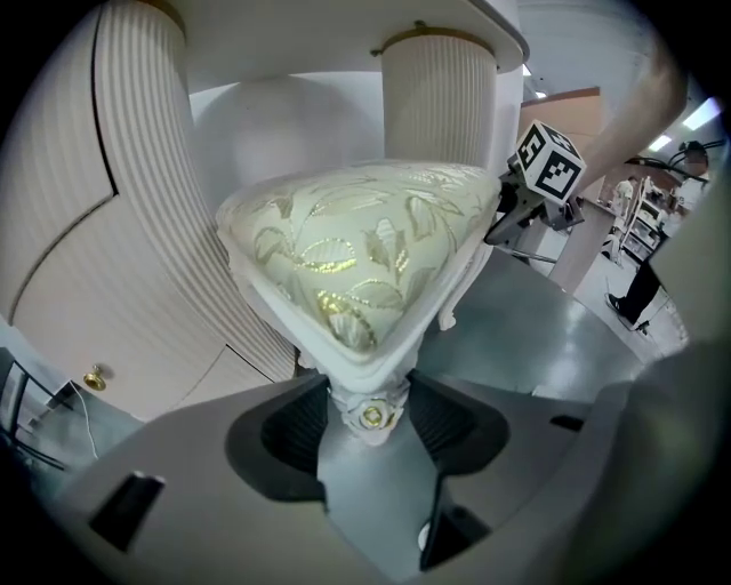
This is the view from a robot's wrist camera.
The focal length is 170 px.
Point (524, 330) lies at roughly 17.6 in from the camera.
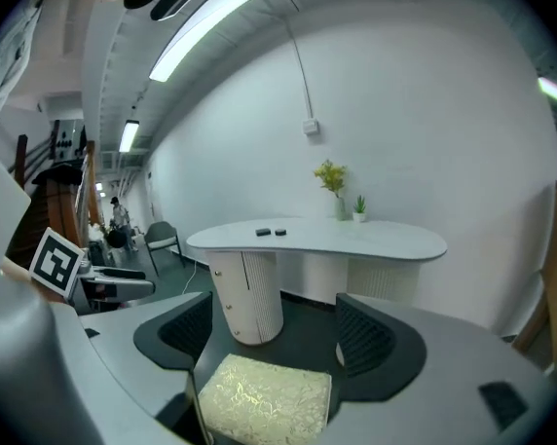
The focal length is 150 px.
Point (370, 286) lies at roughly 17.9 in from the camera.
